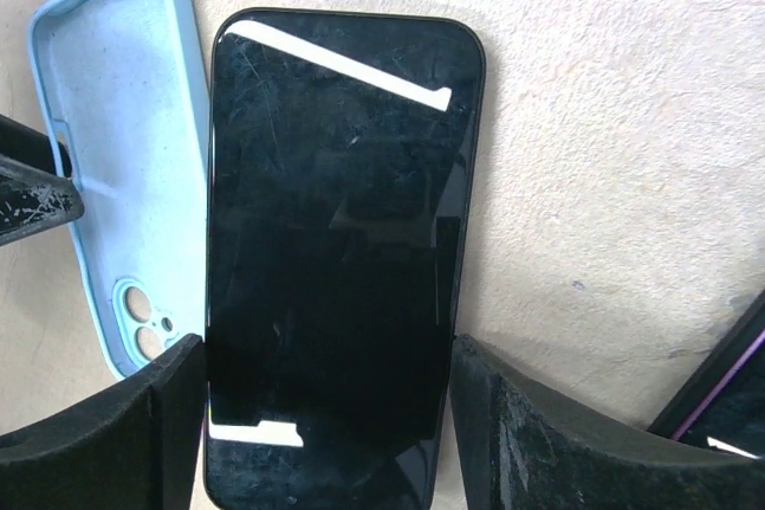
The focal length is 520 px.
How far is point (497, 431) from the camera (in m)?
0.105
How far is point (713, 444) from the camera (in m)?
0.118
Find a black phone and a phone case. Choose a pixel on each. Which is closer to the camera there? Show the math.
Black phone: pixel (349, 89), depth ≈ 13.2 cm
Phone case: pixel (115, 47), depth ≈ 18.9 cm
Depths: 13.2 < 18.9
Closer to the camera: black phone
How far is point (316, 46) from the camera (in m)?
0.131
